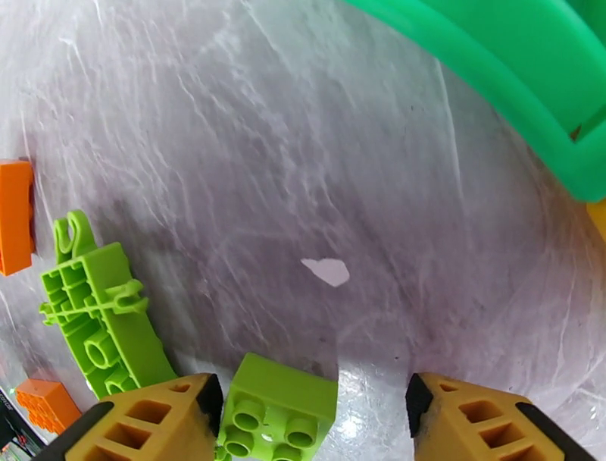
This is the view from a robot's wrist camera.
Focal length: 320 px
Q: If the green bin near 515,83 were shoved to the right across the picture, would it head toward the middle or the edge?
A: The edge.
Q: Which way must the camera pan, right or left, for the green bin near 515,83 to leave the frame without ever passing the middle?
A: Left.
